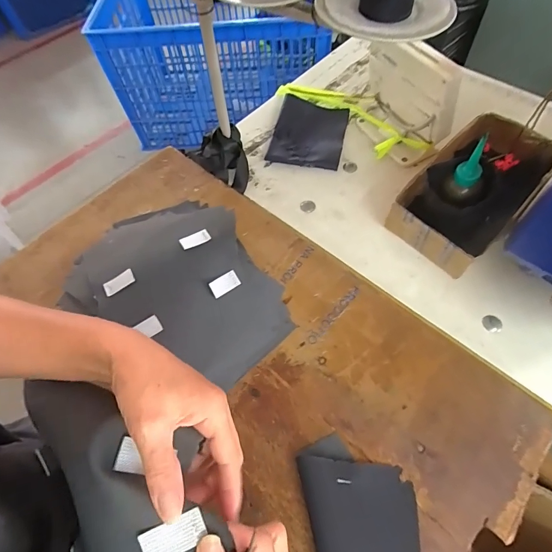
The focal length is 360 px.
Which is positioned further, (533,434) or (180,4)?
(180,4)

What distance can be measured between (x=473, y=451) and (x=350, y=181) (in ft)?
1.40

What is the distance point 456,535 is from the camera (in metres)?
0.37

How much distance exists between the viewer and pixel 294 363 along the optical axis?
46.6 centimetres

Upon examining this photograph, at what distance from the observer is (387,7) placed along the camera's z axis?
31.5 cm

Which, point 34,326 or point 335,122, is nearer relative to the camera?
point 34,326

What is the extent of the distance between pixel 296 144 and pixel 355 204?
0.562 ft

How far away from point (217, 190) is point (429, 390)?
446 mm

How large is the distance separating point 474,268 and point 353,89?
0.46 meters

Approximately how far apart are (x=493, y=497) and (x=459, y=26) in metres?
1.77

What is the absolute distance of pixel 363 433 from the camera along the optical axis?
42.0cm

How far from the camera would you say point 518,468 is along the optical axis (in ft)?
1.31

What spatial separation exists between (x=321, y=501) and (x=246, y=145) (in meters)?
0.59

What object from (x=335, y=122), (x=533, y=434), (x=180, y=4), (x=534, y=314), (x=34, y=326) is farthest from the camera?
(x=180, y=4)

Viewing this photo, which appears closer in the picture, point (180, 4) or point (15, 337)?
point (15, 337)

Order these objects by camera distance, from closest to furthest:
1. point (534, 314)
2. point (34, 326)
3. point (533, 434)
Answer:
point (34, 326)
point (533, 434)
point (534, 314)

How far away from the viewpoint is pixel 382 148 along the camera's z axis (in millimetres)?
642

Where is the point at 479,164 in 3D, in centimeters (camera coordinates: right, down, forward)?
(25.1, -13.8, 44.6)

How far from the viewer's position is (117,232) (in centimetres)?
54.7

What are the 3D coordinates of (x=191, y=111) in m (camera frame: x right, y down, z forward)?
(-0.412, -0.799, 1.756)

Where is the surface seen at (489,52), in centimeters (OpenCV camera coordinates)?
(85.9, -89.9, 145.4)

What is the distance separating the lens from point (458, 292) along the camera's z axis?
50.8 cm

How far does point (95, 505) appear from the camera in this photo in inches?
8.21
